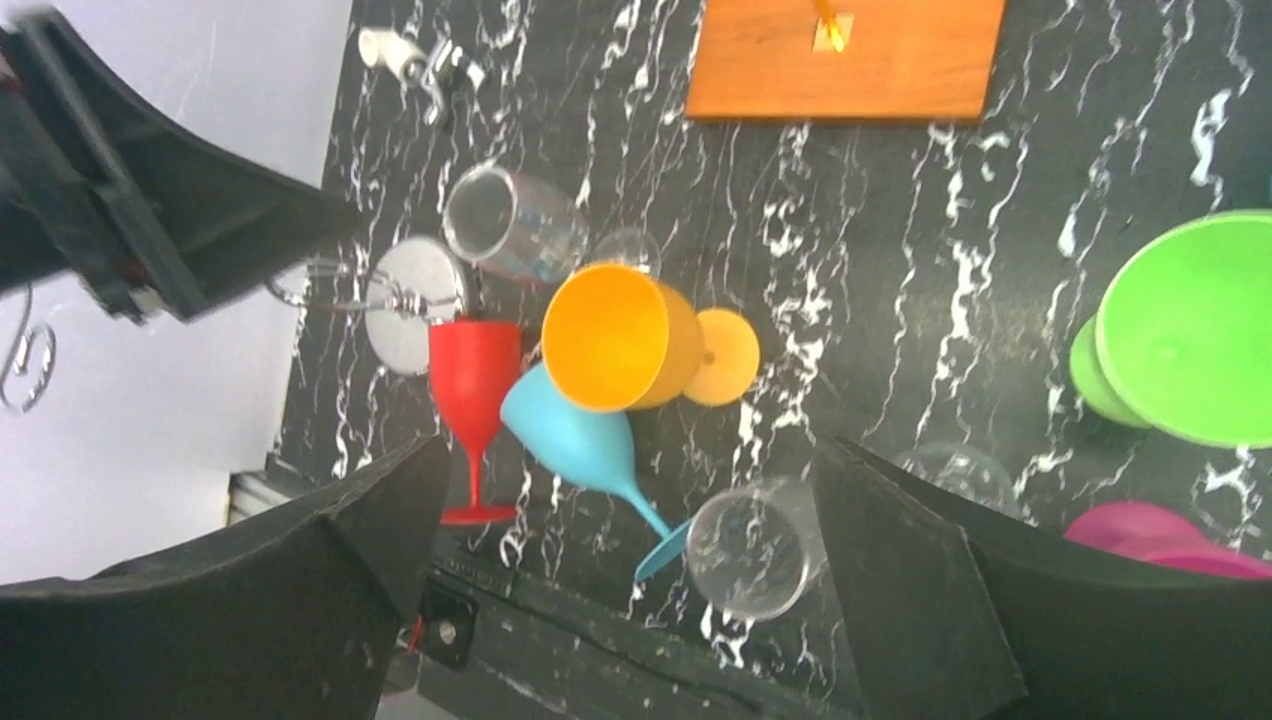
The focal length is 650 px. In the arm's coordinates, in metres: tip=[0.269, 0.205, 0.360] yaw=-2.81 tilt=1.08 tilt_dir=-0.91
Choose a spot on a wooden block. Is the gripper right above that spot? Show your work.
Wooden block: at (908, 74)
Going straight down, the gripper lands at: (880, 440)
Offset right in the picture ≈ 0.036 m
Offset up in the picture ≈ 0.243 m
Picture right, in the arm's axes = (cos(yaw), sin(yaw)) = (cos(-2.81), sin(-2.81)) = (-0.946, -0.326)
Picture up, in the arm's axes = (-sin(yaw), cos(yaw)) = (0.326, -0.946)
Move = offset right · picture right + offset up · picture up = 0.036 · (-0.946, -0.326) + 0.243 · (0.326, -0.946) = (0.045, -0.242) m
Goal = tip + move = (0.269, 0.205) + (0.045, -0.242) = (0.314, -0.037) m
Length of the move = √(0.045² + (-0.242)²) = 0.246 m
Lined up (within 0.02 m)? 0.246 ≥ 0.02, so no
